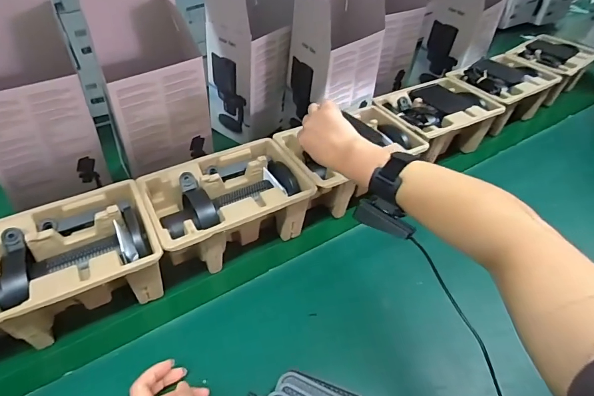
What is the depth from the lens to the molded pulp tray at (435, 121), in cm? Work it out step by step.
Edge pixels: (377, 99), (504, 112)
Real span across the line of sight ≈ 26.0 cm
Span in pixels = √((504 − 377)² + (112 − 99)²) = 128 px
Focal length ≈ 380 px
Distance = focal length × real span ÷ span in pixels = 380 × 26.0 ÷ 128 = 77.2 cm
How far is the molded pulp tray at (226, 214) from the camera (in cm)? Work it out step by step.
Edge pixels: (159, 239), (313, 182)
Real span across the line of sight ≈ 25.2 cm
Span in pixels = √((313 − 159)² + (239 − 182)²) = 164 px
Distance = focal length × real span ÷ span in pixels = 380 × 25.2 ÷ 164 = 58.4 cm
